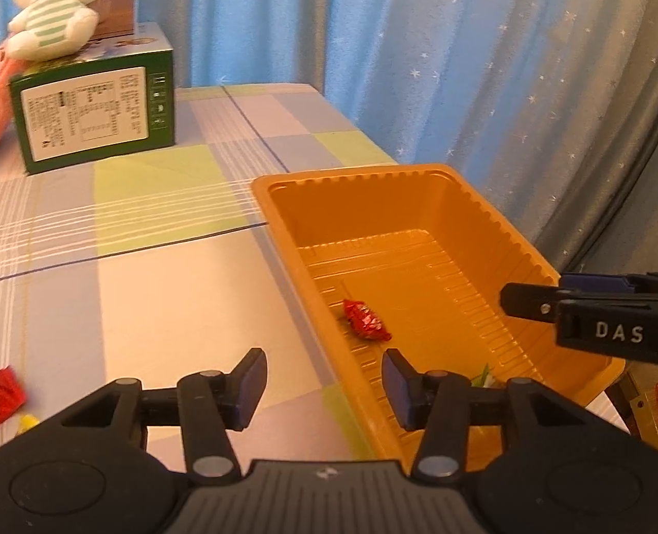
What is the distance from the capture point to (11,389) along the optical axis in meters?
0.19

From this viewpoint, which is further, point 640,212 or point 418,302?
point 640,212

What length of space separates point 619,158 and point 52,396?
1.35 meters

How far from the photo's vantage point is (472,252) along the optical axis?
0.36 m

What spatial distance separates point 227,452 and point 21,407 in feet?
0.79

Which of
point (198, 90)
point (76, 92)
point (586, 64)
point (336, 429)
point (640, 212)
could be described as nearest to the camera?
point (336, 429)

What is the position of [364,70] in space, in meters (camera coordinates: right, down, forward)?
(0.078, -0.430, 0.762)

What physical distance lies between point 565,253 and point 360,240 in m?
1.09

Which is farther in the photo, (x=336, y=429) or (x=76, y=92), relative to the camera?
(x=76, y=92)

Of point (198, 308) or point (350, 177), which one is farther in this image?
point (350, 177)

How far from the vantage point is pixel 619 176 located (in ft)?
3.00

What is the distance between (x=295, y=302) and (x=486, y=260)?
0.597 ft

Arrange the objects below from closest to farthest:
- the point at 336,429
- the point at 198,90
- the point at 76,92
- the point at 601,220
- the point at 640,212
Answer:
the point at 336,429
the point at 76,92
the point at 198,90
the point at 640,212
the point at 601,220

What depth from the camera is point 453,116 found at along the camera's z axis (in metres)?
0.86

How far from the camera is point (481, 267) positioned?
1.139ft

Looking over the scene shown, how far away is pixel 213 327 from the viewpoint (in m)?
0.28

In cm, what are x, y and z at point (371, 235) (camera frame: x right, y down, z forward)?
(4.3, -3.1, 38.2)

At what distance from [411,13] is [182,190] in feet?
1.98

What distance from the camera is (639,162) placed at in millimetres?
854

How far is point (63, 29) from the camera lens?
0.29 meters

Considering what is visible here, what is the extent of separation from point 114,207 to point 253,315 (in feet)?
0.64

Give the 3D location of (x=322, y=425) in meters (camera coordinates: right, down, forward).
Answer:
(-0.004, 0.104, 0.238)

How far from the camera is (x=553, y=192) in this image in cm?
93.4
